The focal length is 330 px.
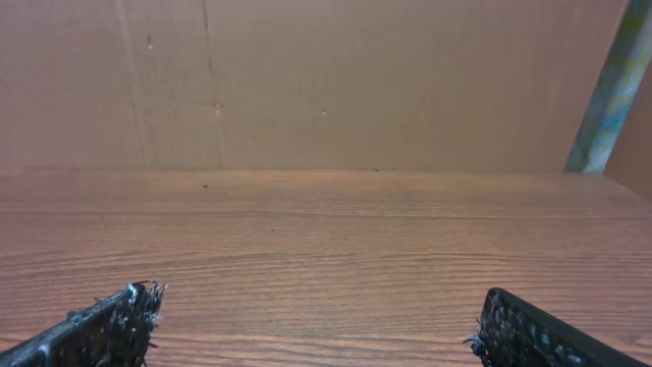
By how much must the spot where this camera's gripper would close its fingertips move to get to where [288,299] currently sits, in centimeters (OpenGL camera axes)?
(-3.5, -8.5, -24.3)

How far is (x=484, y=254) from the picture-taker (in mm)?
405

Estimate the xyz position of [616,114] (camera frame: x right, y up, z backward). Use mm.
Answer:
(528, 120, -589)

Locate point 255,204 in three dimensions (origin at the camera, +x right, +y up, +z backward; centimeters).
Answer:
(-10.5, -3.5, -51.2)

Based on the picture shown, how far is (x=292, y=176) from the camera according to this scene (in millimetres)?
607

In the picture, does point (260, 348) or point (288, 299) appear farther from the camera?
point (288, 299)

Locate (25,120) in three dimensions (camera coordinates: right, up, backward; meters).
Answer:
(-0.544, 0.112, -0.599)

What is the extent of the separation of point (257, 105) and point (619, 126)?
65.8cm

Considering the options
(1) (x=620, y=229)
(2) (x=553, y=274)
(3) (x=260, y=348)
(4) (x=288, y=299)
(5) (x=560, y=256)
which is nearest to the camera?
(3) (x=260, y=348)

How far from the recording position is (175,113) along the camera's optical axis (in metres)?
0.595

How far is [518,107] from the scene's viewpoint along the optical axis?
0.588 metres

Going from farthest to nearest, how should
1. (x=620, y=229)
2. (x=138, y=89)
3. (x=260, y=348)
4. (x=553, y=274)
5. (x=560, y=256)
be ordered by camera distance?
(x=138, y=89) → (x=620, y=229) → (x=560, y=256) → (x=553, y=274) → (x=260, y=348)

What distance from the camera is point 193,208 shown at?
50.2 cm

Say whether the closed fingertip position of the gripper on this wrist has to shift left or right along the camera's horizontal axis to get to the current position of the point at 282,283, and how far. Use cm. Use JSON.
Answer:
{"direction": "left", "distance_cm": 4.4}

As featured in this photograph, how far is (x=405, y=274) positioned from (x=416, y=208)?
0.156 meters

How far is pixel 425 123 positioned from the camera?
602 millimetres

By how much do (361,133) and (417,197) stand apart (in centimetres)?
15.9

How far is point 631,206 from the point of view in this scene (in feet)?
1.684

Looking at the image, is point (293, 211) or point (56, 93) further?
point (56, 93)

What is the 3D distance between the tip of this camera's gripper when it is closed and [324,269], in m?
0.291

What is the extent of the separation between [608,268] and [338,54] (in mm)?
471

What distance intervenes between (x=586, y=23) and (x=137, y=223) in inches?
29.89

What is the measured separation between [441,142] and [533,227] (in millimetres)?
222

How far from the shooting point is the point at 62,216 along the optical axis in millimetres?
479

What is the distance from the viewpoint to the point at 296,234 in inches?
17.38

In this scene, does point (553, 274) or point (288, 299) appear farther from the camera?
point (553, 274)

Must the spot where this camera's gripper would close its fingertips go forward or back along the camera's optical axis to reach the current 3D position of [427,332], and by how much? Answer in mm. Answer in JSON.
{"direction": "forward", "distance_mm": 207}
